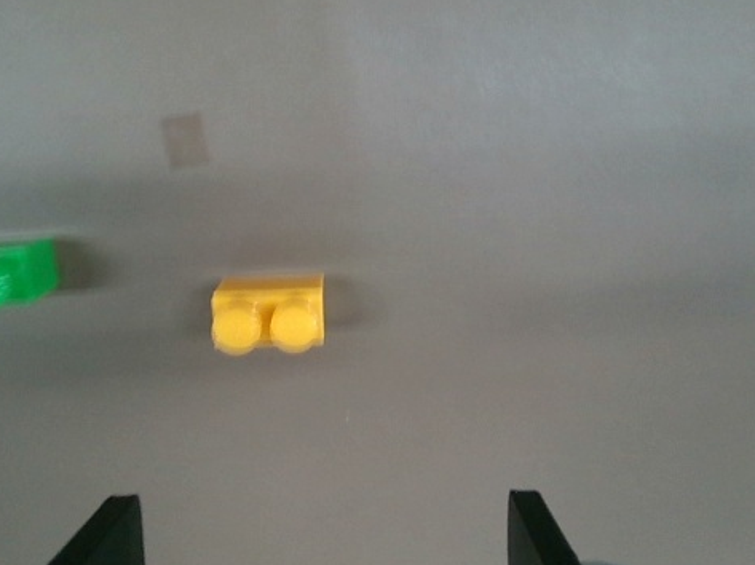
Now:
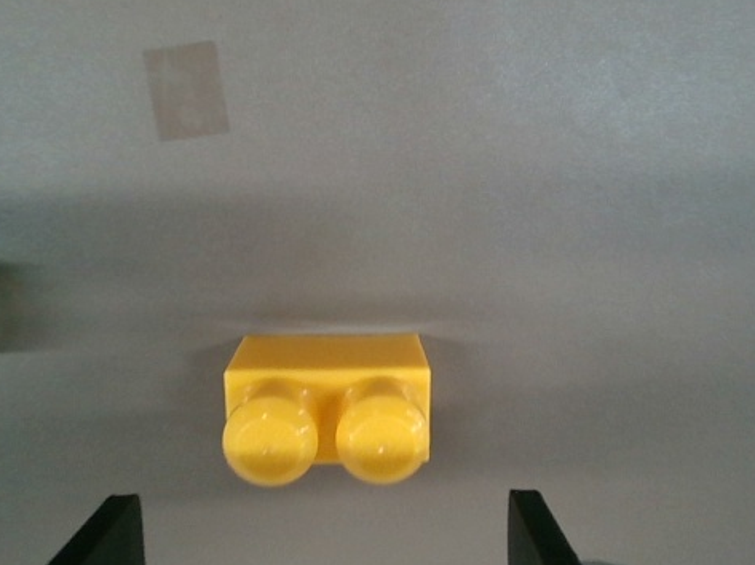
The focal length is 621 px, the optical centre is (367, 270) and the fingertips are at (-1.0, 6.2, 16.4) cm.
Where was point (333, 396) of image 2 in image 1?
[271, 307]
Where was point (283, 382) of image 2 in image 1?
[243, 301]
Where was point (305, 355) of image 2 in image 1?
[256, 286]
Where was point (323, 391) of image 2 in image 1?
[265, 305]
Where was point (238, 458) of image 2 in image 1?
[219, 341]
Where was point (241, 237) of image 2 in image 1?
[220, 220]
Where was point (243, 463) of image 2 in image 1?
[222, 343]
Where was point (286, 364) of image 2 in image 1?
[245, 291]
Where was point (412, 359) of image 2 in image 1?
[314, 286]
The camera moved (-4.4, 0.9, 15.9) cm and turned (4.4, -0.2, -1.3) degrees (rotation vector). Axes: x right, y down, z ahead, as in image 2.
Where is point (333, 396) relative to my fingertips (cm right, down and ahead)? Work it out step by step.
Same point in image 1: (271, 307)
Lens distortion: small
Without the rotation = (271, 307) rotated by (-4.4, 0.2, 1.3) degrees = (271, 353)
Shift in x = 271 − 333 = -62 px
Pixels from centre = 271 − 367 = -96 px
Depth = (focal length × move right − pixels from centre × move ahead) / shift = (621 × (-4.4) − (-96) × 15.9) / (-62) = (-2732.4 − (-1526.4)) / (-62) = -1206 / (-62) = 19.5 cm
Right of the camera = (x − centre x) × depth / focal length = (333 − 367) × 19.5 / 621 = -1.1 cm
Down from the camera = (y − centre y) × depth / focal length = (396 − 270) × 19.5 / 621 = 4.0 cm
From the fingertips = (right, down, depth) − fingertips = (-1.1, 4.0, 19.5) − (-1.0, 6.2, 16.4) = (-0.1, -2.2, 3.1) cm
Would closing now pinch that exact spot? no
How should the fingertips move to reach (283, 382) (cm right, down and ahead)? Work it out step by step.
Same point in image 1: (243, 301)
Lens distortion: small
Without the rotation = (243, 301) rotated by (-4.4, 0.2, 1.3) degrees = (243, 346)
Shift in x = 243 − 283 = -40 px
Pixels from centre = 243 − 367 = -124 px
Depth = (focal length × move right − pixels from centre × move ahead) / shift = (621 × (-4.4) − (-124) × 15.9) / (-40) = (-2732.4 − (-1971.6)) / (-40) = -760.8 / (-40) = 19.0 cm
Right of the camera = (x − centre x) × depth / focal length = (283 − 367) × 19.0 / 621 = -2.6 cm
Down from the camera = (y − centre y) × depth / focal length = (382 − 270) × 19.0 / 621 = 3.4 cm
From the fingertips = (right, down, depth) − fingertips = (-2.6, 3.4, 19.0) − (-1.0, 6.2, 16.4) = (-1.6, -2.8, 2.6) cm
Would closing now pinch that exact spot? no
